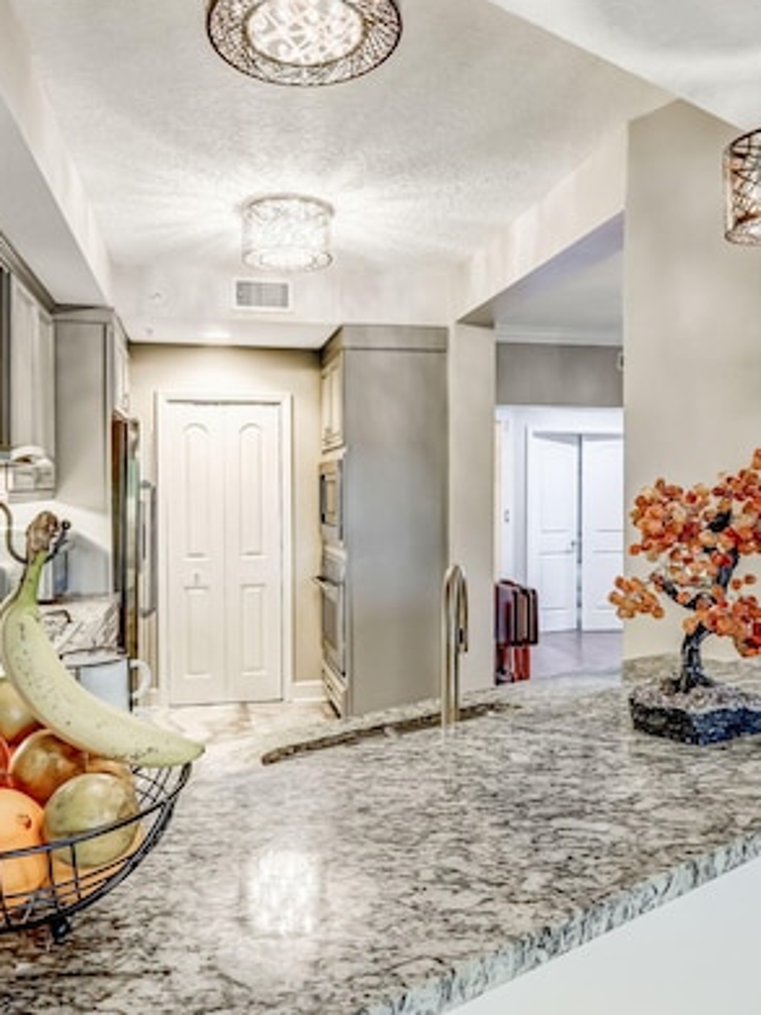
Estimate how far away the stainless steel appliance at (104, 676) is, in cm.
145.0
